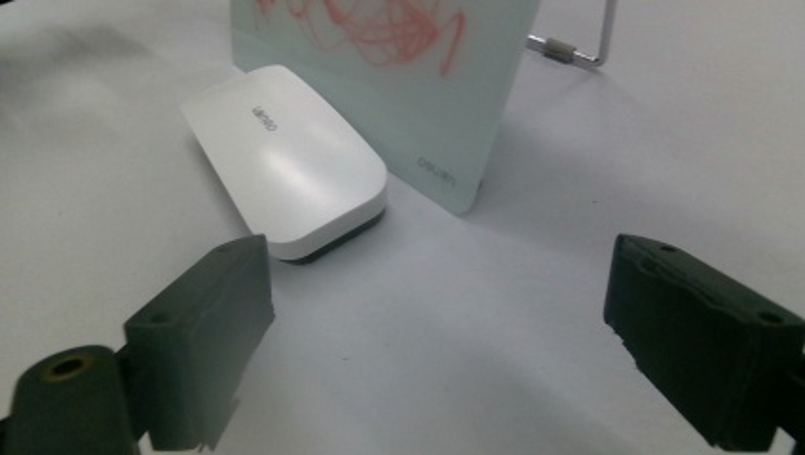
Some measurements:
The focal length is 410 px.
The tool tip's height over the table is 50 mm.
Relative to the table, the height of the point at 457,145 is 30 mm.
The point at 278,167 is 29 mm above the table.
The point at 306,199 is 26 mm above the table.
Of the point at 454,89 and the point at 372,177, the point at 372,177 is lower.
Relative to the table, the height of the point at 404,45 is 55 mm.
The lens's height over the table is 143 mm.
